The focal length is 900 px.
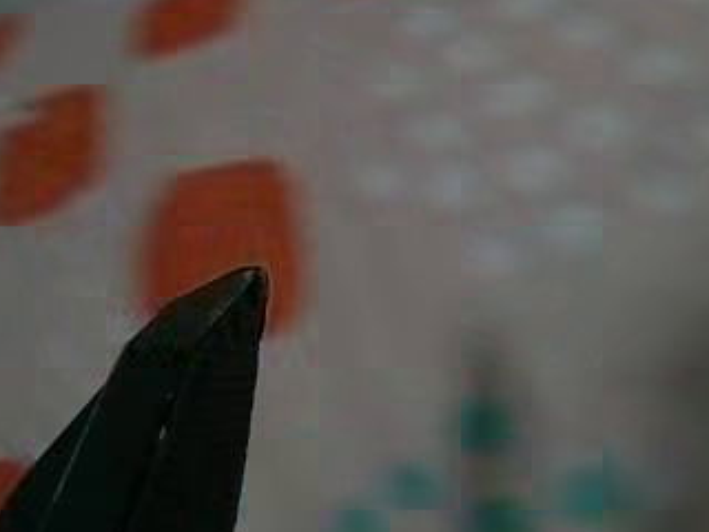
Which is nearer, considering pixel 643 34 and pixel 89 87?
pixel 643 34

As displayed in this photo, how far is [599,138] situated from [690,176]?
0.074ft

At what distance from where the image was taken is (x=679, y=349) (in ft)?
0.57

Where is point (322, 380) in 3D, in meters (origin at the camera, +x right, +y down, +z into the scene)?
(-0.007, 0.025, 0.207)

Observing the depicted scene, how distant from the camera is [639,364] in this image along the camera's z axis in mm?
176

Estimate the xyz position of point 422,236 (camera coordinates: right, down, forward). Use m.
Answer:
(0.016, -0.007, 0.207)

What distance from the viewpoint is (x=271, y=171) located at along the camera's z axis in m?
0.23

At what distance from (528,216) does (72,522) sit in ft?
0.46

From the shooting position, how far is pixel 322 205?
223 mm

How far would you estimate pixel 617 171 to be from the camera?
7.51 inches

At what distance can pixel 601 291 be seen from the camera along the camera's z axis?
18.4cm

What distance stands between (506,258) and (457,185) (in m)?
0.02

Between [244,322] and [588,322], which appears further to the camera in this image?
[588,322]

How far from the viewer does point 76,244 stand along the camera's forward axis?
0.25 metres

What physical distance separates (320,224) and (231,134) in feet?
0.14

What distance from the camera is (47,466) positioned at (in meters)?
0.08

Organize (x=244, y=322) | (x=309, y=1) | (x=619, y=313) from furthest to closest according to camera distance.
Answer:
1. (x=309, y=1)
2. (x=619, y=313)
3. (x=244, y=322)

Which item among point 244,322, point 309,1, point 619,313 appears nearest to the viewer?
point 244,322

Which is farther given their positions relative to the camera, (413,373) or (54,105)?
(54,105)

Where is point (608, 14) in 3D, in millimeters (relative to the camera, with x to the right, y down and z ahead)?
(61, -60, 206)

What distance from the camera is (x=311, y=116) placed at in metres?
0.23

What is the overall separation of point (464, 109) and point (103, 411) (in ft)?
0.48

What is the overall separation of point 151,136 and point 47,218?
0.04 meters
